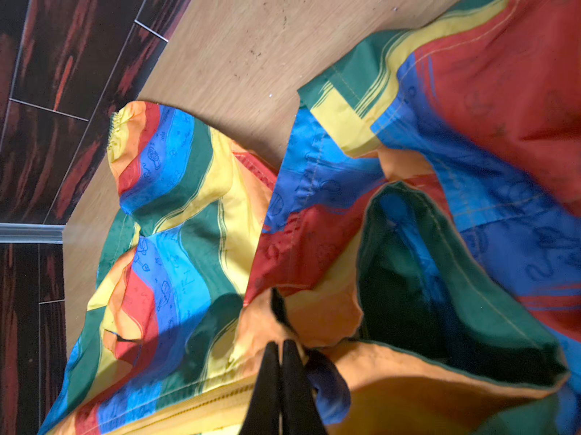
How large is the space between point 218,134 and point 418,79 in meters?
0.201

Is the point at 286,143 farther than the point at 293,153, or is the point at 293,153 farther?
the point at 286,143

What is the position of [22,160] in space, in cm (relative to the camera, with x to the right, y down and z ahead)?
(-57.1, -11.5, 48.8)

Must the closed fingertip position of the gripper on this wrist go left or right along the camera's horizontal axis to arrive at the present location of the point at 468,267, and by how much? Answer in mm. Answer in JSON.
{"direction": "right", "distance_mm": 87}

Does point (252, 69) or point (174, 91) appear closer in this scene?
point (252, 69)

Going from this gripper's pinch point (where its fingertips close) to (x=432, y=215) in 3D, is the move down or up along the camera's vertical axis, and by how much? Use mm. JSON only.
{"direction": "up", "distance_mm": 51}

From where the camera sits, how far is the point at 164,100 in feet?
1.242

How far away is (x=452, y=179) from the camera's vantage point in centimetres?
12.8

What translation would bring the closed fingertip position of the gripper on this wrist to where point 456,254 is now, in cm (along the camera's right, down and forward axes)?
(8.3, -3.3, 2.3)

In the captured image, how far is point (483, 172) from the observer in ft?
0.422

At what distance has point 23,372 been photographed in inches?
22.35

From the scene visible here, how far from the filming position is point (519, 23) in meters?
0.105

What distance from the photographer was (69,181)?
23.18 inches

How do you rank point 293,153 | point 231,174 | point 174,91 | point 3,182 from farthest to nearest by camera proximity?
point 3,182, point 174,91, point 231,174, point 293,153

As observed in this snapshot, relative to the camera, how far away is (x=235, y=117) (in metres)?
0.279

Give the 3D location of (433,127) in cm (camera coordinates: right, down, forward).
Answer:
(7.8, -4.7, 13.7)

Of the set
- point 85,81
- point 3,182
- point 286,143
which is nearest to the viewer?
point 286,143

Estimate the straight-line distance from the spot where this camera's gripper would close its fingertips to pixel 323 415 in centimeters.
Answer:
2.9

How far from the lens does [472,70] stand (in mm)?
115

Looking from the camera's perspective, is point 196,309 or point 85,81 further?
point 85,81

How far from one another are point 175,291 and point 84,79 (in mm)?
408

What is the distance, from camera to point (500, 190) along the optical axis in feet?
0.403

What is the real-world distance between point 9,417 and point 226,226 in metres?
0.762

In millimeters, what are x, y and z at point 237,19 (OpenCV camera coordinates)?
(-64, -224, 288)

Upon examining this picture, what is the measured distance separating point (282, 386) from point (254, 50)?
29.8 centimetres

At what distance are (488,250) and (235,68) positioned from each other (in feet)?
0.957

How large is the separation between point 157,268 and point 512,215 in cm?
32.9
